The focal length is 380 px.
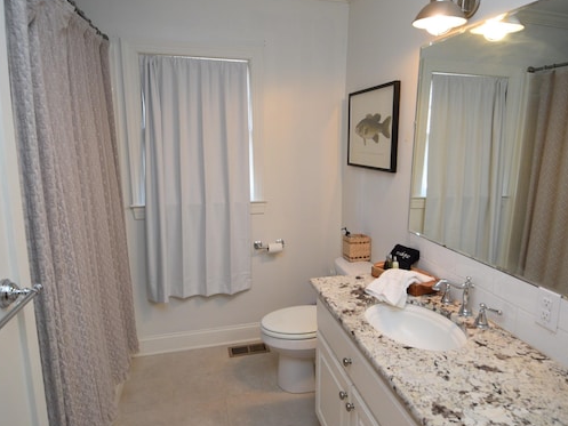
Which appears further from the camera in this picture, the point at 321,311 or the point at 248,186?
the point at 248,186

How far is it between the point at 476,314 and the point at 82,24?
2269 mm

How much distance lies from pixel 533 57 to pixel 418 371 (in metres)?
1.11

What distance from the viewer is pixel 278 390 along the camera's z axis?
7.93 feet

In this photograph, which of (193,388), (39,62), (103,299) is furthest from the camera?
(193,388)

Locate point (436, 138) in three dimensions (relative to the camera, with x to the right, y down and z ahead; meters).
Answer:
(0.75, -0.37, 1.81)

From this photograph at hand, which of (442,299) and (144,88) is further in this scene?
(144,88)

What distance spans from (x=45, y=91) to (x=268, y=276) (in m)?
1.99

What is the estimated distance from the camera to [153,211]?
8.68 ft

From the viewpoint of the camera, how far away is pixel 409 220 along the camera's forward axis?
2.01 meters

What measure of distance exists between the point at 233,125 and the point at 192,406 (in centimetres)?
183

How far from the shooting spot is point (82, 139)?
1.80 meters

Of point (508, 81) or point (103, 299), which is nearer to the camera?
point (508, 81)

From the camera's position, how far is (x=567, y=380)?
1083mm

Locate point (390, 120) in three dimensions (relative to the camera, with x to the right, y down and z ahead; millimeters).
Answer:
(615, -535, 2140)

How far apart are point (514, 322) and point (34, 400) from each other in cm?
166

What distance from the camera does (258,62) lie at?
8.72 feet

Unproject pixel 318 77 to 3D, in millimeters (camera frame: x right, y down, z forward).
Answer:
(258, -1013, 2782)

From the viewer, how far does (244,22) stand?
259 centimetres

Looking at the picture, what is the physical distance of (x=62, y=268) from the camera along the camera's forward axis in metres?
1.45

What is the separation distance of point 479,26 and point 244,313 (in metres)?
2.43

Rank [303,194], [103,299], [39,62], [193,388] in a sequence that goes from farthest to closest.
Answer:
[303,194] > [193,388] > [103,299] > [39,62]

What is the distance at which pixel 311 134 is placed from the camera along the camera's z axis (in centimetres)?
286
